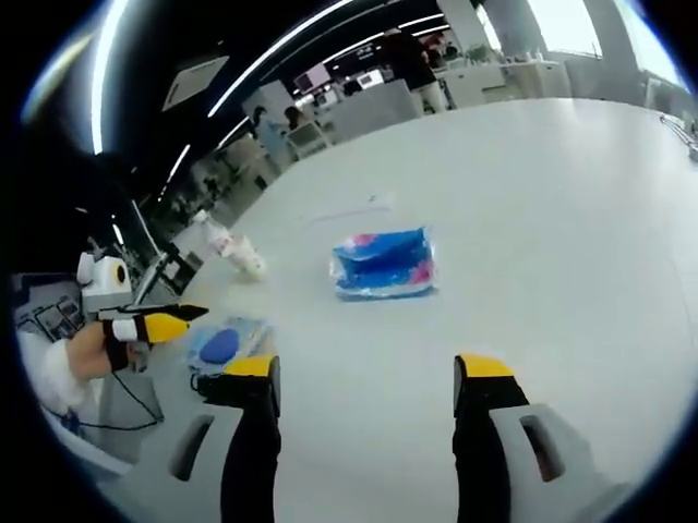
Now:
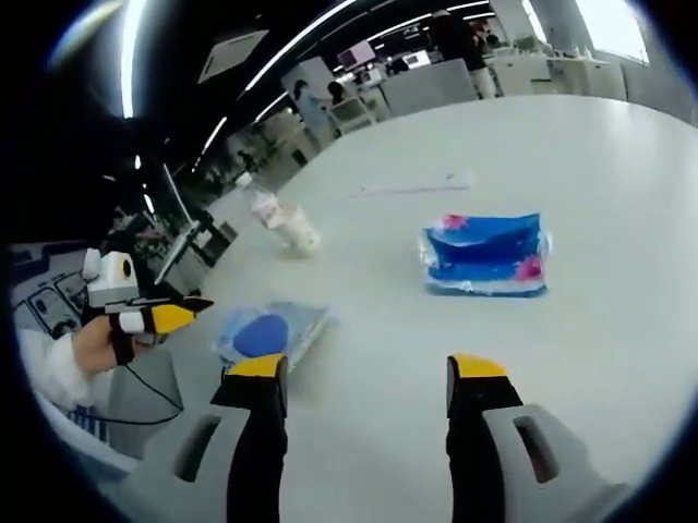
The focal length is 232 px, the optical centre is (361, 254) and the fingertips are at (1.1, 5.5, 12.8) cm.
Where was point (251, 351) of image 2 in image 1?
[215, 359]
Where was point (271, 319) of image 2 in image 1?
[227, 333]
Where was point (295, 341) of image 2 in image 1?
[242, 348]
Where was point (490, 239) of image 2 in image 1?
[386, 251]
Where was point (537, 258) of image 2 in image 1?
[427, 263]
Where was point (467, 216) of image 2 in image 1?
[376, 233]
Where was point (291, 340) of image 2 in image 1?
[240, 347]
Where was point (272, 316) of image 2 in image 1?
[228, 330]
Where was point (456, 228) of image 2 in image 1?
[366, 245]
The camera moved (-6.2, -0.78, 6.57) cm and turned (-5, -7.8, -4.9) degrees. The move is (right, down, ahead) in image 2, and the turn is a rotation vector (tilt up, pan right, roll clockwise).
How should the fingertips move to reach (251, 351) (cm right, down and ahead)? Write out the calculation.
In image 1: (215, 359)
Lens distortion: too large to triangulate
Depth by eye ≈ 26.0 cm
Right of the camera ≈ -14.5 cm
Down from the camera ≈ 12.8 cm
From the fingertips = (right, down, depth) - fingertips = (-14.5, 12.8, 26.0) - (1.1, 5.5, 12.8) = (-15.6, 7.3, 13.2) cm
Would closing now pinch that exact spot? no
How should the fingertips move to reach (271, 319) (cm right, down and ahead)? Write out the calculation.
In image 1: (227, 333)
Lens distortion: too large to triangulate
Depth by eye ≈ 29.6 cm
Right of the camera ≈ -12.6 cm
Down from the camera ≈ 9.1 cm
From the fingertips = (right, down, depth) - fingertips = (-12.6, 9.1, 29.6) - (1.1, 5.5, 12.8) = (-13.7, 3.6, 16.8) cm
Would closing now pinch that exact spot? no
